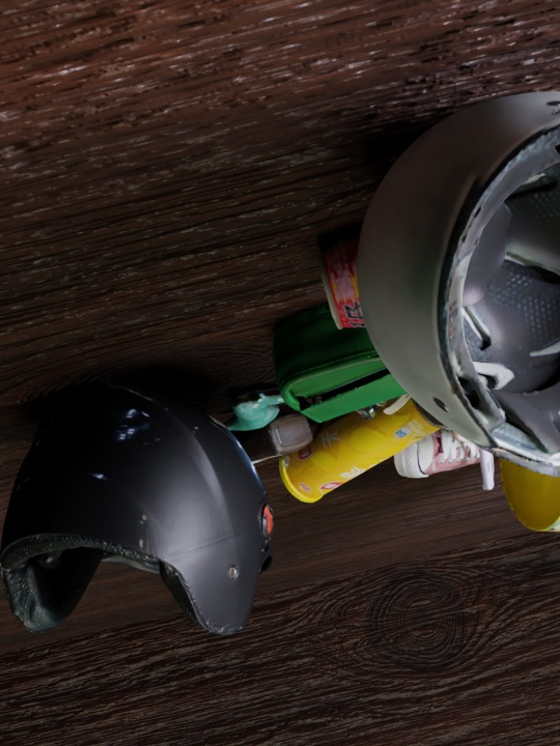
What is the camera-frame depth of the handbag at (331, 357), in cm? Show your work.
Edges: (275, 380), (373, 345)
Actual size across the line of sight ≈ 9.1 cm
Size in pixels = √((373 - 275)² + (380 - 345)²) = 104 px
Focal length ≈ 950 px
Distance = focal length · actual size / size in pixels = 950 · 9.1 / 104 = 83.1 cm
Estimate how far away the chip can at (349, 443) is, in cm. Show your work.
Edges: (284, 484), (417, 406)
Actual size across the line of sight ≈ 17.7 cm
Size in pixels = √((417 - 284)² + (484 - 406)²) = 154 px
Distance = focal length · actual size / size in pixels = 950 · 17.7 / 154 = 109.2 cm
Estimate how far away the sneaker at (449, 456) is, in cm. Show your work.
Edges: (393, 457), (494, 473)
Actual size across the line of sight ≈ 12.9 cm
Size in pixels = √((494 - 393)² + (473 - 457)²) = 102 px
Distance = focal length · actual size / size in pixels = 950 · 12.9 / 102 = 120.1 cm
